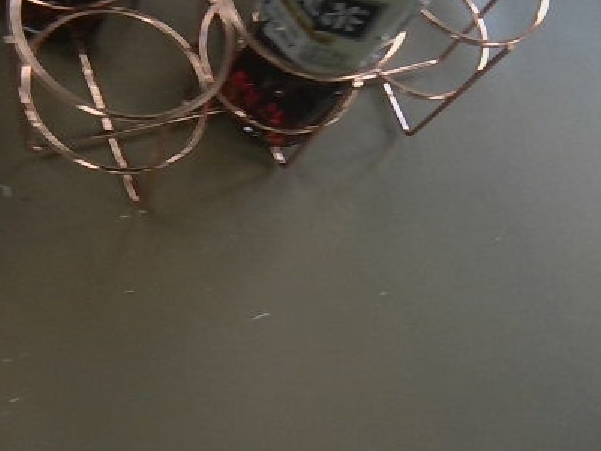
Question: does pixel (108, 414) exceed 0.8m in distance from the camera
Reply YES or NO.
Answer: NO

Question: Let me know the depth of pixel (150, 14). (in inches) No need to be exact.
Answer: Looks like 17in.

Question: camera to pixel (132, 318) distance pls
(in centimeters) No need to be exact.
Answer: Roughly 37cm.

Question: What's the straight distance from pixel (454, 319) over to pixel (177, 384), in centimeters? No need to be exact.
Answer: Best guess: 17cm.

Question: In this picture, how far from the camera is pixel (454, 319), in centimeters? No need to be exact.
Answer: Roughly 42cm from the viewpoint.

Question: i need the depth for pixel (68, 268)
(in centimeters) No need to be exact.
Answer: Roughly 37cm from the viewpoint.

